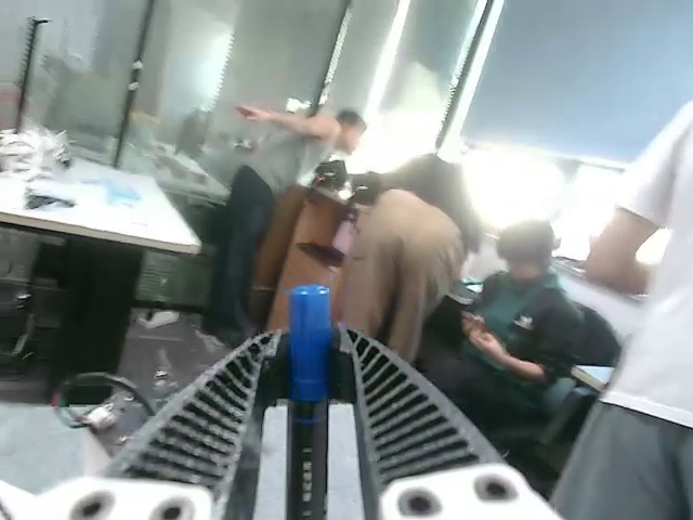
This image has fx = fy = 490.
For the point at x=141, y=319 and the pen near x=309, y=359, which is farther from the camera? Tell me briefly.
=> the point at x=141, y=319
If I drew a straight line from the point at x=125, y=79 to the pen near x=309, y=359, how long would it be, in centimeters? Tell me briefly.
=> Roughly 221 centimeters.
Taking depth into account, what's the distance between the point at x=141, y=319 and the point at x=315, y=450, in centimeters? Tell me briefly.
=> Best guess: 232 centimeters.
Tell me the distance from the viewpoint to the point at x=598, y=53. I need it in centimeters. Tell me briefly.
=> Close to 238 centimeters.
From the camera's point of view, which is nearer: the point at x=161, y=366 or the point at x=491, y=158? Tell me briefly.
=> Looks like the point at x=161, y=366.
How far is it from the point at x=161, y=366 over to the point at x=598, y=53, in centimeters? Answer in a sentence.
=> The distance is about 244 centimeters.
distance camera the point at x=125, y=79
I need it in centimeters. Tell me briefly.
=> Roughly 202 centimeters from the viewpoint.
Is distance camera to the point at x=164, y=66 smaller than 340 centimeters?
=> Yes.
